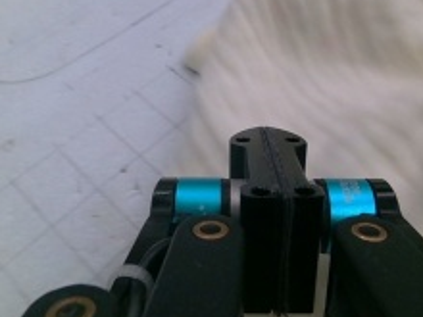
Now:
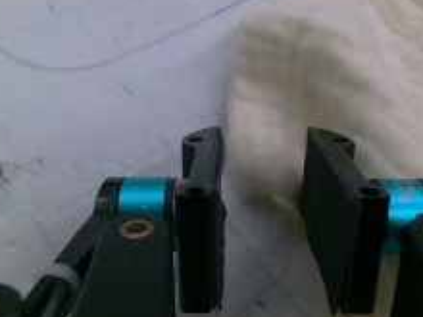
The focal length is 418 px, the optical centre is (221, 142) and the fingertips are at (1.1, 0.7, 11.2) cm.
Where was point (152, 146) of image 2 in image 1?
[90, 121]
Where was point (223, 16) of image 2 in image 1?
[141, 25]
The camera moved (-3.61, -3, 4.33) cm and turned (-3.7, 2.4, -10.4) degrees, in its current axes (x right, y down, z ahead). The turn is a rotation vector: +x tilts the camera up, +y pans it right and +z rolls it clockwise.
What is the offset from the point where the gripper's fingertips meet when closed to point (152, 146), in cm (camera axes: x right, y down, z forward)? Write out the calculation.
In image 1: (90, 121)
Lens distortion: small
Corrected for the turn = (90, 121) rotated by (3.7, -2.4, 10.4) degrees = (78, 68)
Shift in y = 68 - 146 = -78 px
Pixels from centre = 68 - 142 = -74 px
Depth = (focal length * move down - pixels from centre * move ahead) / shift = (418 * (-3) - (-74) * 4.33) / (-78) = (-1254 - (-320.42)) / (-78) = -933.58 / (-78) = 12.0 cm
Right of the camera = (x - centre x) * depth / focal length = (152 - 221) * 12.0 / 418 = -2.0 cm
Down from the camera = (y - centre y) * depth / focal length = (146 - 142) * 12.0 / 418 = 0.1 cm
From the fingertips = (right, down, depth) - fingertips = (-2.0, 0.1, 12.0) - (1.1, 0.7, 11.2) = (-3.1, -0.6, 0.8) cm
Between the fingers? maybe
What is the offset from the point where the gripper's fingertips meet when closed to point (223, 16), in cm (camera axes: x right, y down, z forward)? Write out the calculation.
In image 1: (141, 25)
Lens distortion: small
Corrected for the turn = (141, 25) rotated by (3.7, -2.4, 10.4) degrees = (147, -20)
Shift in x = 147 - 223 = -76 px
Pixels from centre = 147 - 221 = -74 px
Depth = (focal length * move right - pixels from centre * move ahead) / shift = (418 * (-3.61) - (-74) * 4.33) / (-76) = (-1508.98 - (-320.42)) / (-76) = -1188.56 / (-76) = 15.6 cm
Right of the camera = (x - centre x) * depth / focal length = (223 - 221) * 15.6 / 418 = 0.1 cm
Down from the camera = (y - centre y) * depth / focal length = (16 - 142) * 15.6 / 418 = -4.7 cm
From the fingertips = (right, down, depth) - fingertips = (0.1, -4.7, 15.6) - (1.1, 0.7, 11.2) = (-1.0, -5.4, 4.4) cm
Between the fingers? no
